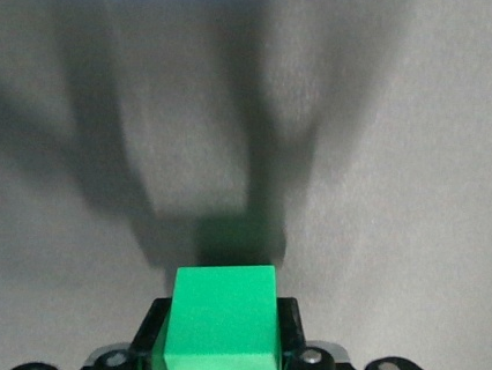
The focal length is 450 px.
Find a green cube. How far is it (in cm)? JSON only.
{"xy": [221, 354], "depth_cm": 12.8}
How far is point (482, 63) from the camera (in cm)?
12.0
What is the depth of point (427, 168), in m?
0.141
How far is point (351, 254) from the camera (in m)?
0.164
